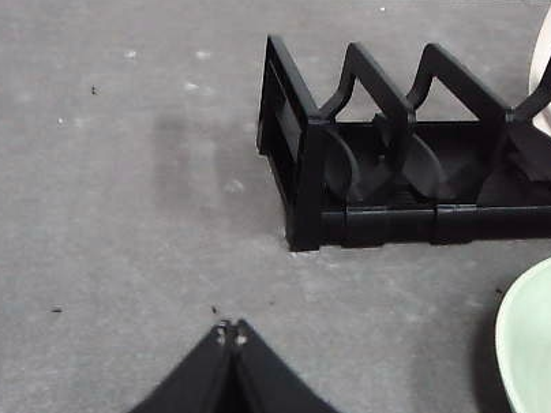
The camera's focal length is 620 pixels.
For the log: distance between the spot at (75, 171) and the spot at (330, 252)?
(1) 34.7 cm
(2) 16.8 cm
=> 2
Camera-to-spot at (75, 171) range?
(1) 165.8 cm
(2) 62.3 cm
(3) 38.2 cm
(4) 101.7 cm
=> 3
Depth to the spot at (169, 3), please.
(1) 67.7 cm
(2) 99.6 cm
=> 1
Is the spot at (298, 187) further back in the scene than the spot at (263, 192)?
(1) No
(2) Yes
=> 1
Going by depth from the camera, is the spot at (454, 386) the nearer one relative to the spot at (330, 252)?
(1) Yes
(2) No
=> 1
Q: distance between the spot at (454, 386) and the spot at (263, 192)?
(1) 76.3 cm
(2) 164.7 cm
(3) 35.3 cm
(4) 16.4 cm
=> 4
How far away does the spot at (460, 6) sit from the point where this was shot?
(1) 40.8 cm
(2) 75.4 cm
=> 2
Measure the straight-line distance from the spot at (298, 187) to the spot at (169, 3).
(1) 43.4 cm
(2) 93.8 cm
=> 1
